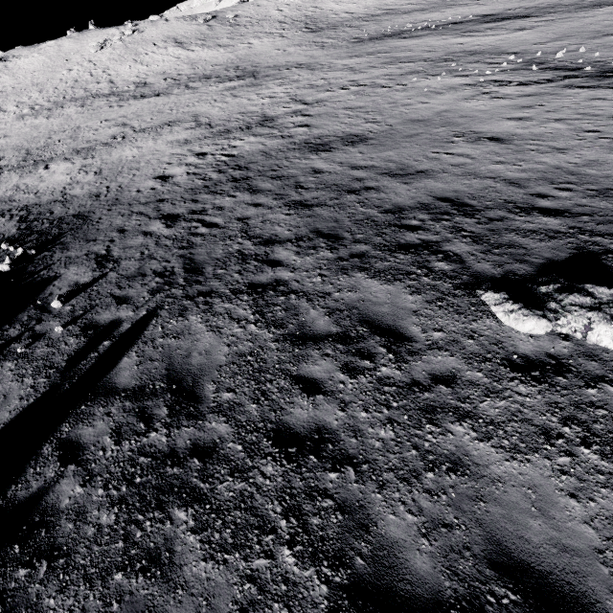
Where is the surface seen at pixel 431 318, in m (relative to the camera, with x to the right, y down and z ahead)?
(2.54, 0.24, 6.23)

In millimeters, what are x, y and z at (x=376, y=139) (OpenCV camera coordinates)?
(3393, -8056, 14773)

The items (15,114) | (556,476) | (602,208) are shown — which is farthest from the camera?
(15,114)

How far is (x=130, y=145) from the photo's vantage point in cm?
2178

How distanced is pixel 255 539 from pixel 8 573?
3198 mm

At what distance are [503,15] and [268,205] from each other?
4047 cm

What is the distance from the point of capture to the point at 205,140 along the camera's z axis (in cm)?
1948

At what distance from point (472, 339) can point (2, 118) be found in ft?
177

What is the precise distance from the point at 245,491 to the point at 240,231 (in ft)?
26.1

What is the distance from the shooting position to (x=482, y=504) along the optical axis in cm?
385

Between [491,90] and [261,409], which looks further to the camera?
[491,90]

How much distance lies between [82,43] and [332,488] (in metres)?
71.6

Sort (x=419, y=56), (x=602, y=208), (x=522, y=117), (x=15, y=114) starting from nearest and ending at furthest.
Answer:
(x=602, y=208), (x=522, y=117), (x=419, y=56), (x=15, y=114)

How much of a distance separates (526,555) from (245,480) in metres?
3.50

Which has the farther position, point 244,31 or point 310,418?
point 244,31

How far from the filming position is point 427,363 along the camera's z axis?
5500mm

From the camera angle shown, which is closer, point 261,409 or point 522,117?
point 261,409

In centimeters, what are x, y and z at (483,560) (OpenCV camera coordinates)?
(199, 287, 346)

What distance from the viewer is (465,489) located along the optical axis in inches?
157

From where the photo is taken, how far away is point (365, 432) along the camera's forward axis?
4754 mm

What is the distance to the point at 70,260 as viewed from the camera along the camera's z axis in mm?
10469

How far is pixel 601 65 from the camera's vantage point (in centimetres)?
1673

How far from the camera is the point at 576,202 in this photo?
341 inches
